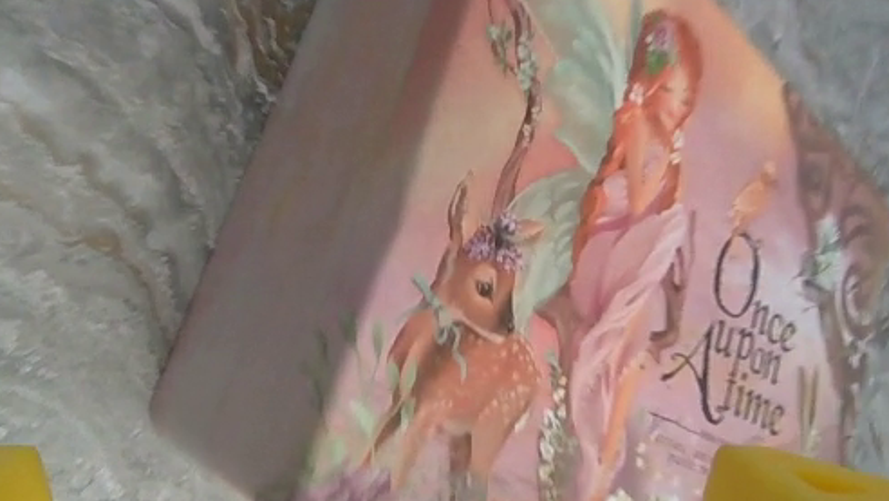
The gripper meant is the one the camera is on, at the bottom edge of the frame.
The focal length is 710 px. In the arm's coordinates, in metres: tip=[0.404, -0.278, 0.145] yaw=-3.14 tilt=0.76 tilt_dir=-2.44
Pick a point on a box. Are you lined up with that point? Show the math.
Box: pixel (501, 237)
Going straight down, the gripper lands at: (104, 352)
Gap right in the image ~ 0.063 m
Gap up in the image ~ 0.032 m
Image right, in the arm's axes = (cos(yaw), sin(yaw)) = (cos(-3.14), sin(-3.14)) = (-1.000, -0.002)
Image up, in the arm's axes = (-sin(yaw), cos(yaw)) = (0.002, -1.000)
Move = gap right * image right + gap up * image up = 0.063 * (-1.000, -0.002) + 0.032 * (0.002, -1.000) = (-0.063, -0.032) m
Goal = tip + move = (0.404, -0.278) + (-0.063, -0.032) = (0.341, -0.310) m
Length of the move = sqrt((-0.063)**2 + (-0.032)**2) = 0.071 m
Lined up (within 0.02 m)? 0.071 >= 0.02, so no
